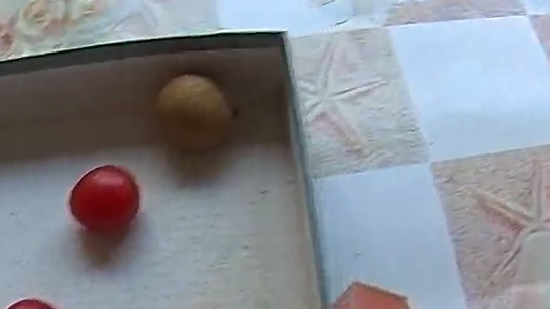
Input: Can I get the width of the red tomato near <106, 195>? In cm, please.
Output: 2.3
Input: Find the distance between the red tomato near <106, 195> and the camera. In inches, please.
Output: 7.6
